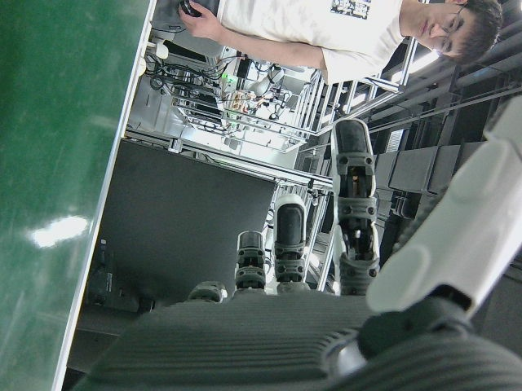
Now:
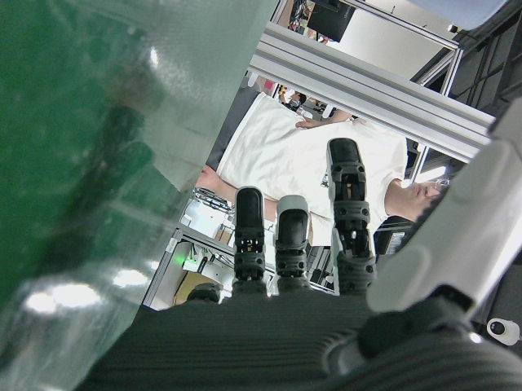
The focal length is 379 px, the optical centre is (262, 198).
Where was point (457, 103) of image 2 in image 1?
out of view
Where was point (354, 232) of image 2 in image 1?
moved
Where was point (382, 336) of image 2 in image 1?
on the gripper
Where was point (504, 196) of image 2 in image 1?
moved
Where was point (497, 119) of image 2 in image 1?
on the gripper
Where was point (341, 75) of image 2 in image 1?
out of view
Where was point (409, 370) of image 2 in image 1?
on the gripper
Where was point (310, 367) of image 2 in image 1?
on the gripper
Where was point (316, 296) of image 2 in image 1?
on the gripper
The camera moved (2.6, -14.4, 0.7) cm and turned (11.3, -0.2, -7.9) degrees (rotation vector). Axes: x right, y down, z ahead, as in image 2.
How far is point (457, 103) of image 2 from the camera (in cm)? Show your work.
Same point in image 1: out of view, so can't triangulate
Depth by eye ≈ 48.4 cm
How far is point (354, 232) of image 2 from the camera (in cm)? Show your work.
Same point in image 1: it moved, so can't triangulate
Depth by eye ≈ 18.4 cm
